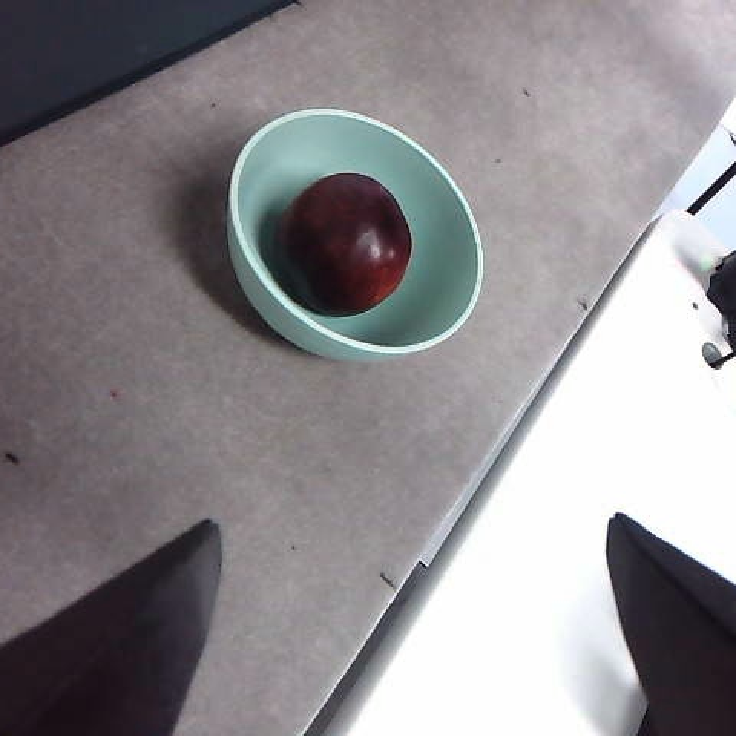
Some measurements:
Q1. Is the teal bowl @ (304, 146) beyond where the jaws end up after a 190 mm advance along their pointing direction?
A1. Yes.

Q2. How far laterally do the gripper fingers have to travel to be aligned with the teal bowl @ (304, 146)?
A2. 54 mm left.

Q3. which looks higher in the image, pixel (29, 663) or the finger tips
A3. The finger tips.

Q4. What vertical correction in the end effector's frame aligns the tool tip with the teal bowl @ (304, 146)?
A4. 54 mm up.

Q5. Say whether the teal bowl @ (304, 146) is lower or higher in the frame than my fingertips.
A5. Higher.

